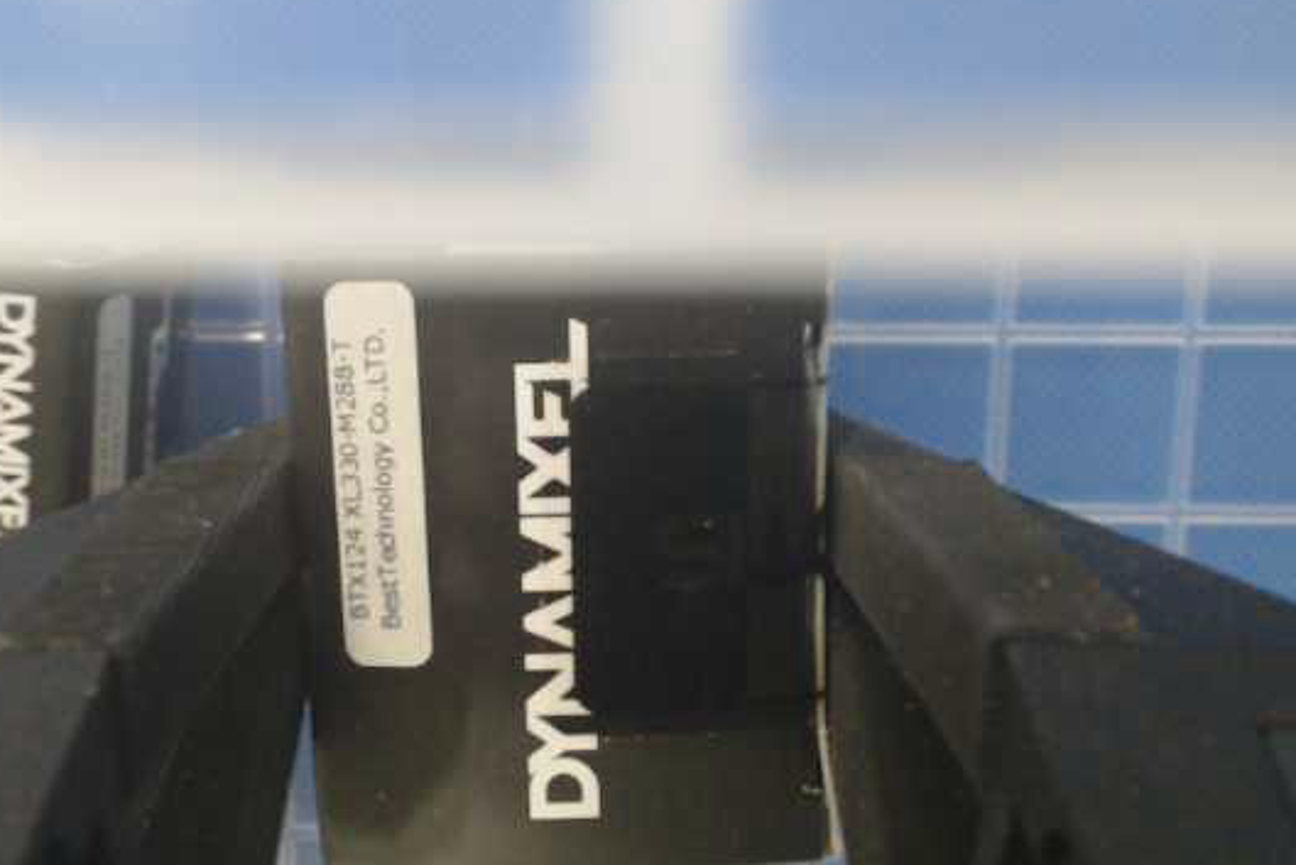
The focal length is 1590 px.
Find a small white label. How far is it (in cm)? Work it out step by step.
Location: (378, 474)
Edges: (367, 283), (389, 665)
Apparent size = √((389 - 367)² + (665 - 283)²) = 383 px
Physical size ≈ 3.3 cm
Depth = focal length × physical size / apparent size = 1590 × 3.3 / 383 = 13.7 cm
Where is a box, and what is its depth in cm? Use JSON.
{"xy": [562, 572], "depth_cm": 13.5}
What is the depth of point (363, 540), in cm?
13.6
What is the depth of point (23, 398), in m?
0.155
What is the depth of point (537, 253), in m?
0.130
